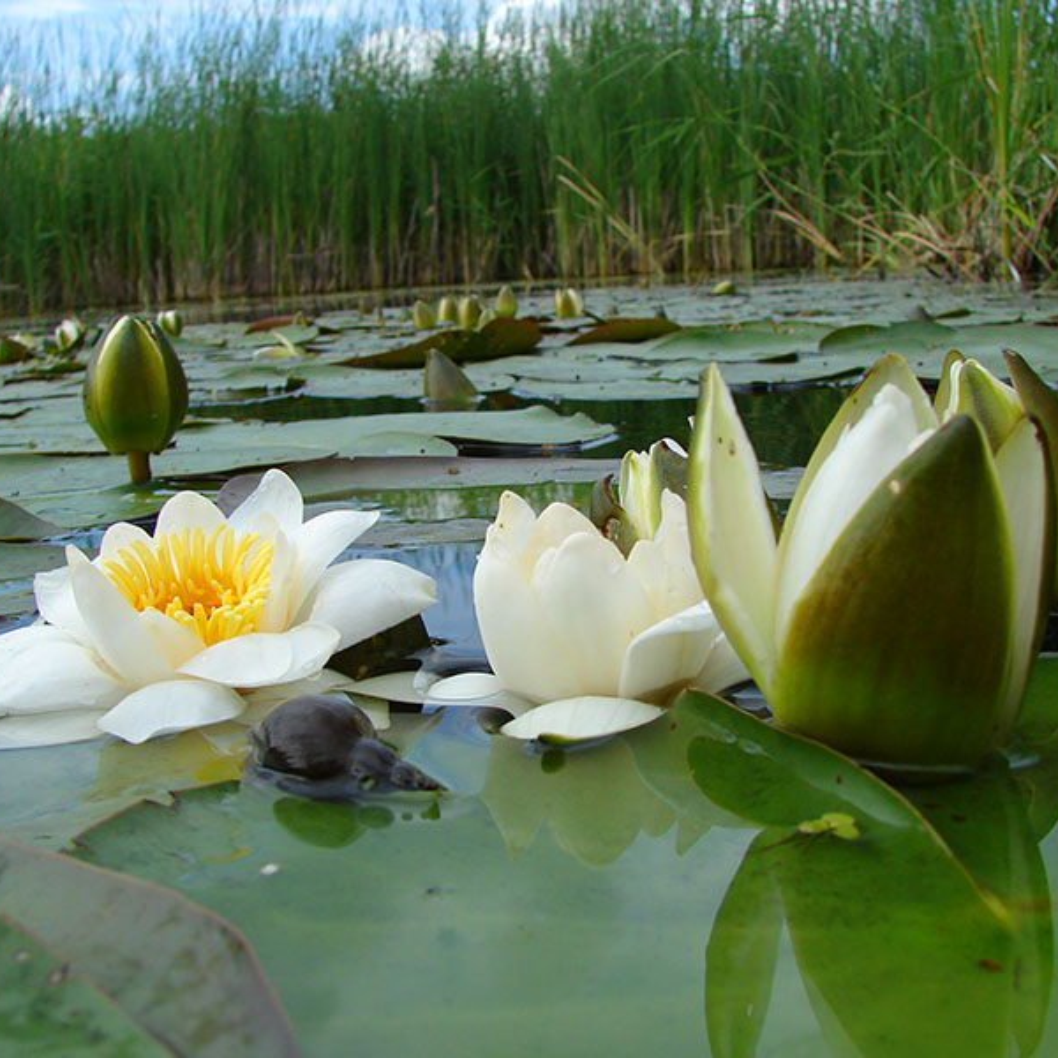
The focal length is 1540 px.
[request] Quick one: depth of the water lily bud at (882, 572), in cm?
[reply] The water lily bud at (882, 572) sits about 26.0 cm away.
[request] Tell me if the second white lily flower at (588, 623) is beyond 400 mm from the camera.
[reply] No
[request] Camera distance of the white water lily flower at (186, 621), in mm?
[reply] I'd estimate 320 mm.
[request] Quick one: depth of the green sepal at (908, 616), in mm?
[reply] It's roughly 261 mm from the lens.
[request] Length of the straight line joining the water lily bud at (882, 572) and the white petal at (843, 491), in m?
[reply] Best guess: 0.017 m.
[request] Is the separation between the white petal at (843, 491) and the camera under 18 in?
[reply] Yes
